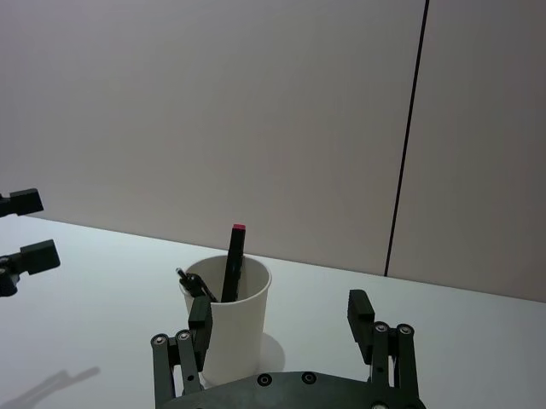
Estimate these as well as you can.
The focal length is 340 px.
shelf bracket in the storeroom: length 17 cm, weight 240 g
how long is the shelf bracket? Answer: 17 cm
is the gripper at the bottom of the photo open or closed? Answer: open
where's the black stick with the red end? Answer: it's in the white cup.
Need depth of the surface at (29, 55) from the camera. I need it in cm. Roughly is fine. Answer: 58
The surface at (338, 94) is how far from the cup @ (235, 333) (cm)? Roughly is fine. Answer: 34
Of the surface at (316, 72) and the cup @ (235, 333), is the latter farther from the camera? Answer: No.
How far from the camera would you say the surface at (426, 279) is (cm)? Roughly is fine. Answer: 52
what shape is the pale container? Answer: round, tapering toward the bottom
